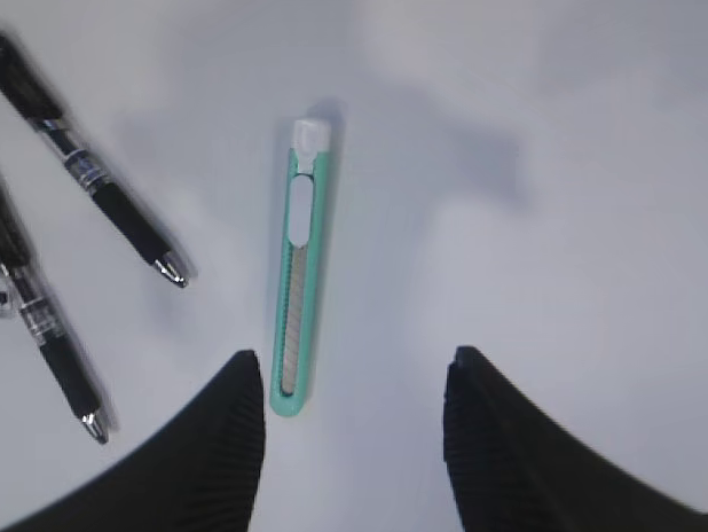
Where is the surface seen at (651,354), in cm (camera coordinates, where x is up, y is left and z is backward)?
(-3.5, -11.7, -22.4)

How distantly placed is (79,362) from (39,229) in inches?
2.54

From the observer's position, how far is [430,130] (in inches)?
8.66

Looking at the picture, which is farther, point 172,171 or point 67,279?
point 67,279

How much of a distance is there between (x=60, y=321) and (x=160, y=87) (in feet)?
0.392

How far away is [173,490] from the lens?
0.071 meters

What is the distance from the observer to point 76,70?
0.241 m

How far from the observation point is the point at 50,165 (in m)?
0.253

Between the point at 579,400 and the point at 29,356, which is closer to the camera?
the point at 579,400

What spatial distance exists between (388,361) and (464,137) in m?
0.100

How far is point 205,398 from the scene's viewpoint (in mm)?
96

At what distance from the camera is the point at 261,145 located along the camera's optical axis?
0.233m

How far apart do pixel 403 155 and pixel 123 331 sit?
0.153 meters

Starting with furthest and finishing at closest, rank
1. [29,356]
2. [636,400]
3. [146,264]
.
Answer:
[29,356] → [146,264] → [636,400]

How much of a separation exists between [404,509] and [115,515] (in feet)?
0.710

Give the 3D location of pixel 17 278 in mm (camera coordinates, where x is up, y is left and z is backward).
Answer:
(-5, 152, -258)

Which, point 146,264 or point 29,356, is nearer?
point 146,264

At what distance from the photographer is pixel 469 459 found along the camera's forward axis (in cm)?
10.2

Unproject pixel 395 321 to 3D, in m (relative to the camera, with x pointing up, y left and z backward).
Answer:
(-0.024, -0.018, -0.240)

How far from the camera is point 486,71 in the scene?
212 mm

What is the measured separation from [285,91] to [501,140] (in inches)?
3.47

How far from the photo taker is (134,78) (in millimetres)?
237

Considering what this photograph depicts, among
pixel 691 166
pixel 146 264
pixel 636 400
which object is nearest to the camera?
pixel 691 166
